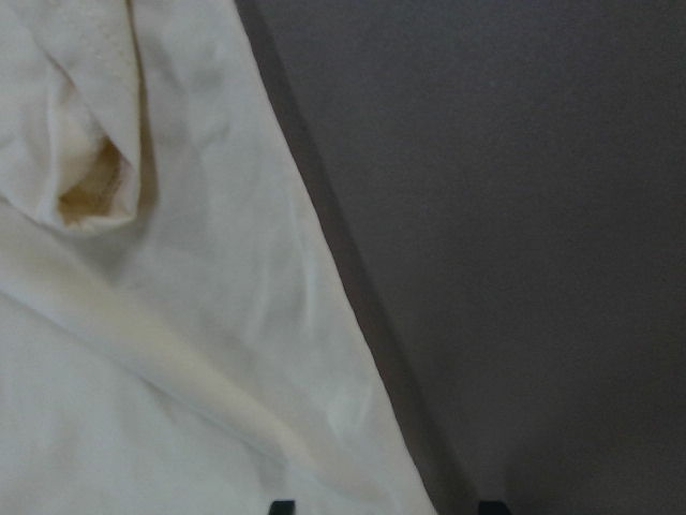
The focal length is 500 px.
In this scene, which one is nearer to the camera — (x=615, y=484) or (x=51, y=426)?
(x=615, y=484)

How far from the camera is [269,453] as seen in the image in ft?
0.535

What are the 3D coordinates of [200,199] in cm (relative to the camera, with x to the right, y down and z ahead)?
(-4.7, -1.9, 16.3)

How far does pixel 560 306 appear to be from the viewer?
145 mm

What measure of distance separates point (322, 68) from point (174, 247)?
0.076 meters

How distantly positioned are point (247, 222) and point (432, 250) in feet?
0.196

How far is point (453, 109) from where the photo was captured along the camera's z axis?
14.7 centimetres

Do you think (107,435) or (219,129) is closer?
(219,129)

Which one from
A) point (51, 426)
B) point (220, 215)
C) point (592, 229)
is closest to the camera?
point (592, 229)

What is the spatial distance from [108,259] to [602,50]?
0.168 m

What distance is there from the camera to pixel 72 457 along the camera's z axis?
0.184 m

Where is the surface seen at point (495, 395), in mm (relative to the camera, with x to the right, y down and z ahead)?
(46, 42, 151)

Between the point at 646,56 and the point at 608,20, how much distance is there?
1.4 centimetres

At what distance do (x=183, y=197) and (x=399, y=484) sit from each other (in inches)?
4.54

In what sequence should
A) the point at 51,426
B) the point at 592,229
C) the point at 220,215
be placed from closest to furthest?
the point at 592,229, the point at 220,215, the point at 51,426

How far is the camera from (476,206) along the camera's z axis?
0.147 meters

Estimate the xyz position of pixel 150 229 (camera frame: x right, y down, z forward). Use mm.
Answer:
(-66, -9, 168)

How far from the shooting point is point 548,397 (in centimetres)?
14.7

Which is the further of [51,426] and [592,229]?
[51,426]

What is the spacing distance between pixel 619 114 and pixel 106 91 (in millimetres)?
152

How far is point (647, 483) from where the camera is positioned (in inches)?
5.64

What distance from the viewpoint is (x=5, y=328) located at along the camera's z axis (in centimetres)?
18.6

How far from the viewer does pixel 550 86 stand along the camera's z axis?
0.461 feet
